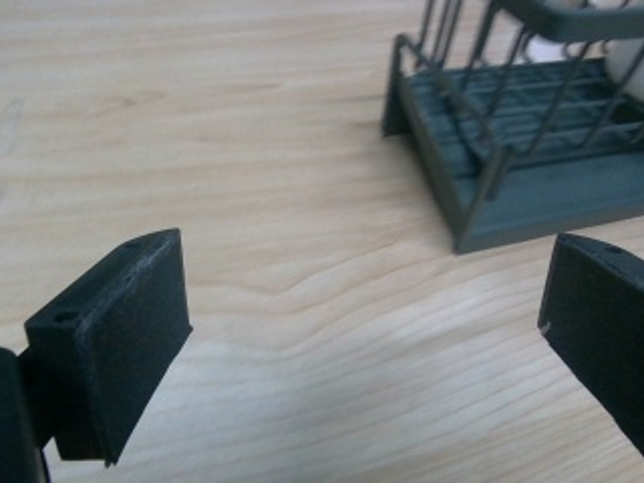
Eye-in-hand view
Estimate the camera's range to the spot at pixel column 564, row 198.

Relative to the camera, the spot at pixel column 564, row 198 sits at a depth of 201 millimeters.

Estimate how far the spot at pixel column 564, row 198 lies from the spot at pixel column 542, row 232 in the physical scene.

Between the spot at pixel column 542, row 232 and the spot at pixel column 564, row 198, the distance is 19 millimeters.

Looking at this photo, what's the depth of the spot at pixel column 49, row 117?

The depth of the spot at pixel column 49, row 117 is 250 millimeters.

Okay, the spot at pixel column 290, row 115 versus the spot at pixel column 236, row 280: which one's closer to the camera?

Of the spot at pixel column 290, row 115 and the spot at pixel column 236, row 280, the shallower in depth is the spot at pixel column 236, row 280.

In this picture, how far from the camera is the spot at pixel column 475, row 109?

The spot at pixel column 475, row 109 sits 191 millimeters from the camera.

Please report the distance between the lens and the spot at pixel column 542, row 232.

In camera coordinates, the spot at pixel column 542, row 232 has a depth of 202 millimeters.

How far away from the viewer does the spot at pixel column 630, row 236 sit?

The range from the camera to the spot at pixel column 630, row 236 is 210 millimeters.

